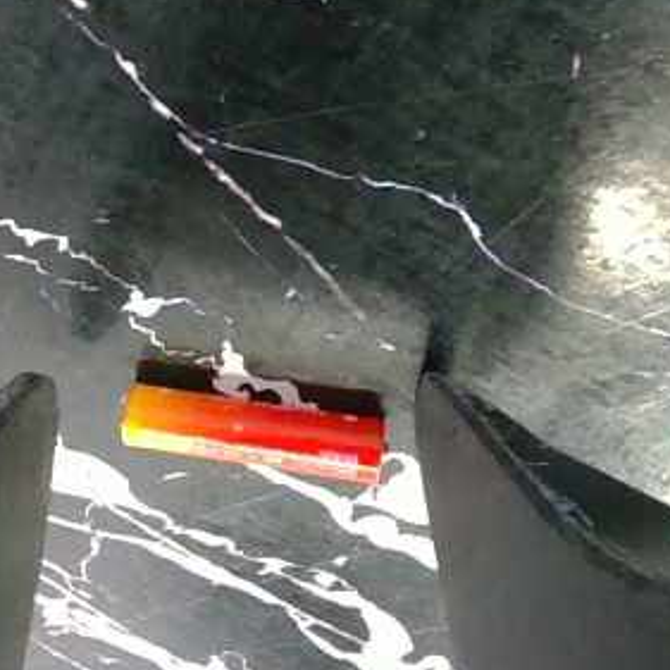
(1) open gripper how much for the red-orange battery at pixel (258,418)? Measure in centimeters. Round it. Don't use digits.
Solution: One centimetre.
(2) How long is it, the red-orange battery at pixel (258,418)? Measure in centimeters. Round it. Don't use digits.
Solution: Four centimetres.
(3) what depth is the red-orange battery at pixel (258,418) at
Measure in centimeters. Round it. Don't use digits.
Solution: Fifteen centimetres.
